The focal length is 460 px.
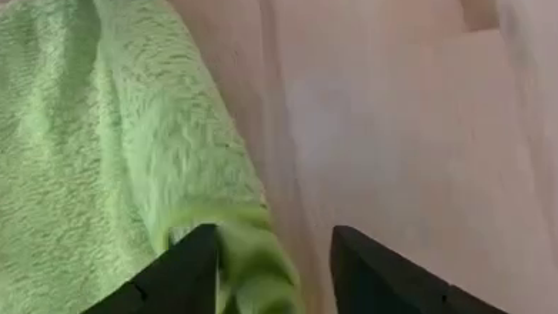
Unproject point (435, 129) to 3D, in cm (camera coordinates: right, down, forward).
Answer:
(5.3, -0.9, 16.2)

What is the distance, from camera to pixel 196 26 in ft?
0.596

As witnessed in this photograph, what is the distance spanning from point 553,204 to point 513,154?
1.9 cm

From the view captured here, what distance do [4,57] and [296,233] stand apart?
134 mm

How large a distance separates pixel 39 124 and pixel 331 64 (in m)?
0.113

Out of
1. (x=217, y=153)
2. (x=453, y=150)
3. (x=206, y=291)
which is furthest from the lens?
(x=453, y=150)

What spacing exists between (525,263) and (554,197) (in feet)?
0.076

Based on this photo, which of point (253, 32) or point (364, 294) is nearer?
point (364, 294)

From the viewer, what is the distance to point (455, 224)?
0.507ft

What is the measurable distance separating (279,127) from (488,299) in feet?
0.289

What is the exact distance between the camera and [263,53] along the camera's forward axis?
0.577 feet

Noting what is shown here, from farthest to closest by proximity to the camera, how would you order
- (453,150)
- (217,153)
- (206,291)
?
(453,150) > (217,153) > (206,291)

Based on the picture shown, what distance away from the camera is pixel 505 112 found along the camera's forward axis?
0.529 feet

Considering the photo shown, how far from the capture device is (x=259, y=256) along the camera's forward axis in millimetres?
116

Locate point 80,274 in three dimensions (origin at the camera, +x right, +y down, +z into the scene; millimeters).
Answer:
(-71, 42, 158)

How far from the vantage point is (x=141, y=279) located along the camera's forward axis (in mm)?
73

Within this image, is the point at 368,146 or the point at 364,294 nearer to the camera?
the point at 364,294

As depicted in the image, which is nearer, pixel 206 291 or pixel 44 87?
pixel 206 291

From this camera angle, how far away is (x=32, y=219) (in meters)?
0.164

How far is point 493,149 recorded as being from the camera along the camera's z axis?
0.522 feet

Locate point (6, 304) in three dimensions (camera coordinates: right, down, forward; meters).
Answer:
(-0.098, 0.053, 0.156)

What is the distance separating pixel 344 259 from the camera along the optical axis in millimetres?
97
